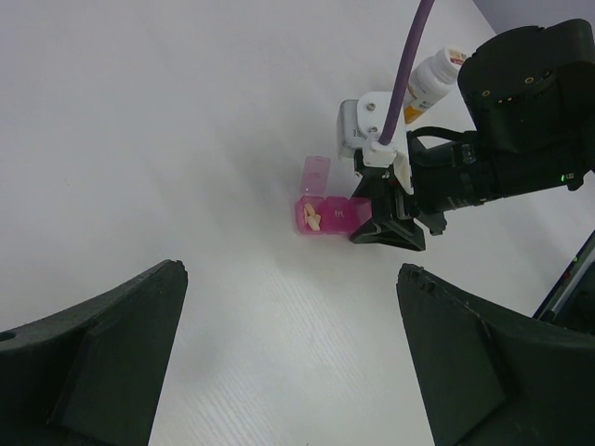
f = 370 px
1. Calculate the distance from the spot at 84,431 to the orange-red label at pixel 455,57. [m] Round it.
0.46 metres
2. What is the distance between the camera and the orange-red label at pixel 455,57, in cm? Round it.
41 centimetres
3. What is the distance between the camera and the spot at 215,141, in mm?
375 millimetres
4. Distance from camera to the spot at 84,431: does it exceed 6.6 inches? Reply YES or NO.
NO
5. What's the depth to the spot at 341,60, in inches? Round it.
19 inches
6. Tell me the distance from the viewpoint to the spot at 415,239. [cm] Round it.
34 centimetres
